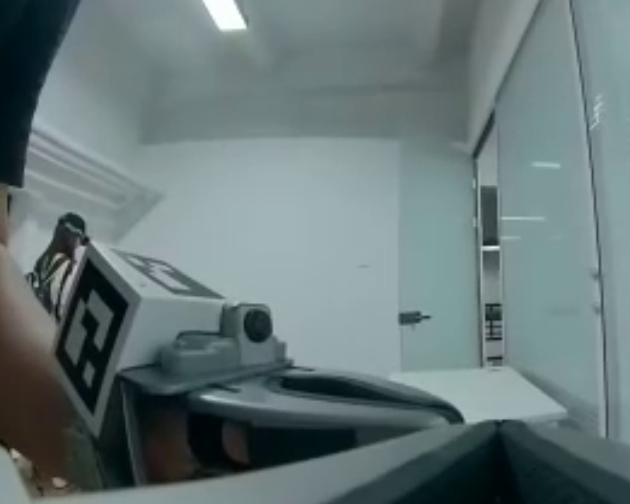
camera to the spot at pixel (230,276) distance pls Answer: 3.26m
How far back from the lens is the spot at pixel (462,203)? Answer: 2.72m
From the camera's point of view, which is nearer: the spot at pixel (544,348) or the spot at pixel (445,268)? Answer: the spot at pixel (544,348)
